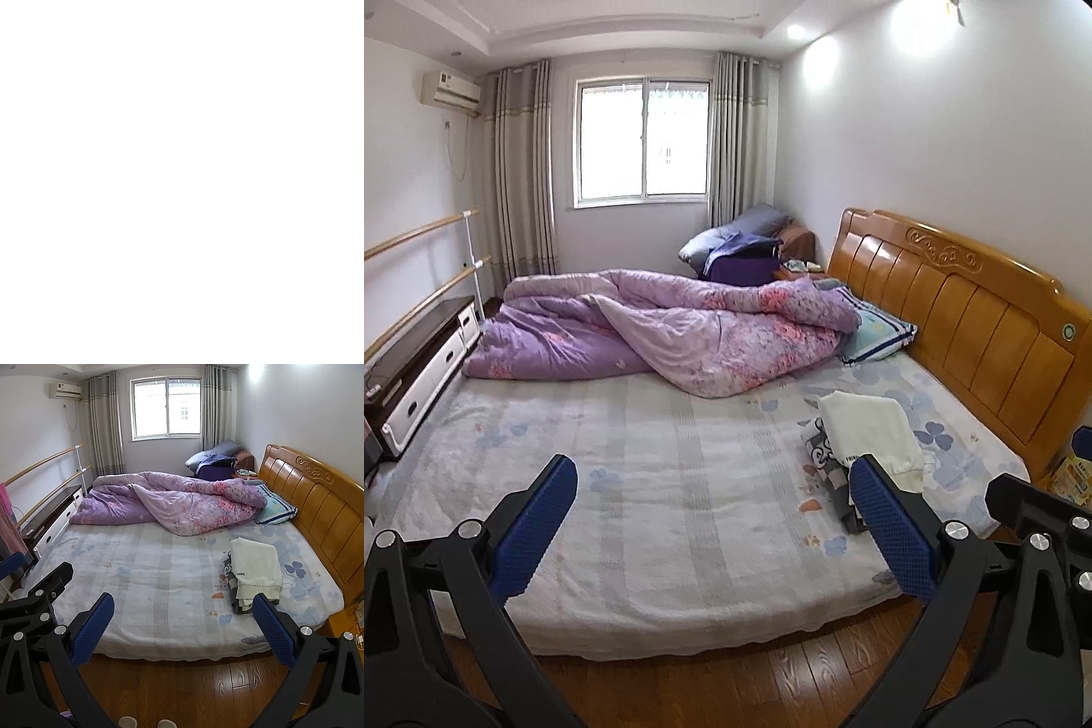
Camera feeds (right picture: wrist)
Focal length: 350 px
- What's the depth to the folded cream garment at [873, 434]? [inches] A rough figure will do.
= 33
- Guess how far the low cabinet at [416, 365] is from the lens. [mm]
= 1424
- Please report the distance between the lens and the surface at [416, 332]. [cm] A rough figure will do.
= 161
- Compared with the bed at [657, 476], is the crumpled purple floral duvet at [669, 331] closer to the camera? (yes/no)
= No.
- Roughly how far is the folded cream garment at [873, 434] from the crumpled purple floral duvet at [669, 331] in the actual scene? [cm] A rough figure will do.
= 79
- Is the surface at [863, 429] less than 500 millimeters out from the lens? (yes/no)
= No.
